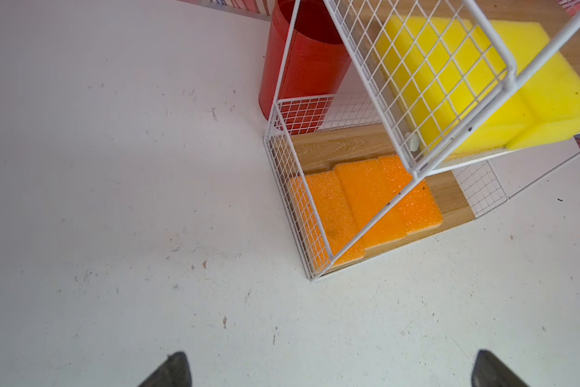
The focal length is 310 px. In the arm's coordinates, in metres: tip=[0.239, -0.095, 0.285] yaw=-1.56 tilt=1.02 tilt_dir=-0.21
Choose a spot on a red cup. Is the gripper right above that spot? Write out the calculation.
Red cup: at (301, 62)
Where the gripper would land: (235, 383)
Error right in the image ≈ 0.020 m
Error up in the image ≈ 0.302 m
Image right, in the arm's axes = (cos(yaw), sin(yaw)) = (cos(-1.56), sin(-1.56)) = (0.011, -1.000)
Image up, in the arm's axes = (-sin(yaw), cos(yaw)) = (1.000, 0.011)
Move = error right × image right + error up × image up = 0.020 × (0.011, -1.000) + 0.302 × (1.000, 0.011) = (0.302, -0.017) m
New position = tip + move = (0.239, -0.095) + (0.302, -0.017) = (0.541, -0.112) m
Distance to move = √(0.302² + (-0.017)²) = 0.302 m
Lined up (within 0.02 m)? 0.302 ≥ 0.02, so no
